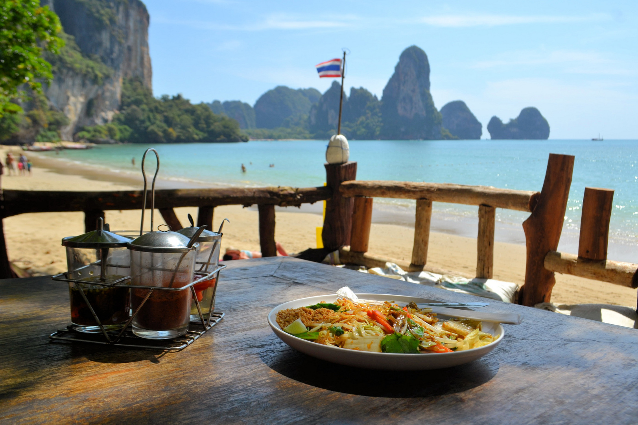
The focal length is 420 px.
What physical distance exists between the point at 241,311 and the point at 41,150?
178ft

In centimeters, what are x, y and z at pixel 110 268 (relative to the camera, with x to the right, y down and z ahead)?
(-45, 12, 91)

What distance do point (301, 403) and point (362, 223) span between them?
3617mm

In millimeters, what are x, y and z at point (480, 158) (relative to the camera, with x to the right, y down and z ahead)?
(19488, -6465, 50438)

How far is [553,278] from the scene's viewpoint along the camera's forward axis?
328 centimetres

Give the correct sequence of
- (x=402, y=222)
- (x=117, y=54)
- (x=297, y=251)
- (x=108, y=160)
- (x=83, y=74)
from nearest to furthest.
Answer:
(x=297, y=251)
(x=402, y=222)
(x=108, y=160)
(x=83, y=74)
(x=117, y=54)

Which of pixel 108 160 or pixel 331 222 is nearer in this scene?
pixel 331 222

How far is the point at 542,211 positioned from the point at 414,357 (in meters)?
2.98

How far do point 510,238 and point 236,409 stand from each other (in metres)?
10.9

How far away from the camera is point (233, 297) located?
4.09 feet

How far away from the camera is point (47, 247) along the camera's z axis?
651cm

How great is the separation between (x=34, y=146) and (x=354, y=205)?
182ft

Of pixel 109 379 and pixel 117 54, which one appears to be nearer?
pixel 109 379

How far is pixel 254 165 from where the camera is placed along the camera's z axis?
133ft

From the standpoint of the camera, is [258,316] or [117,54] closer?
[258,316]

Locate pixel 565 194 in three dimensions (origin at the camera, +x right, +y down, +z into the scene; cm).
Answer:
(186, -13, 316)

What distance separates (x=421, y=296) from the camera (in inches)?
50.1

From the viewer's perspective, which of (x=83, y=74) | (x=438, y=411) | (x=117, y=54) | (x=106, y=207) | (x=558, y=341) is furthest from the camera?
(x=117, y=54)

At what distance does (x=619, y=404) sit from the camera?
67 cm

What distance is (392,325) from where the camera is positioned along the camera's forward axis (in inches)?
32.8

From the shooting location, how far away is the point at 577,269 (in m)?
3.10

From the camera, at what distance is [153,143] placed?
2958 inches

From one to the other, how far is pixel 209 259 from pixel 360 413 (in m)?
0.52
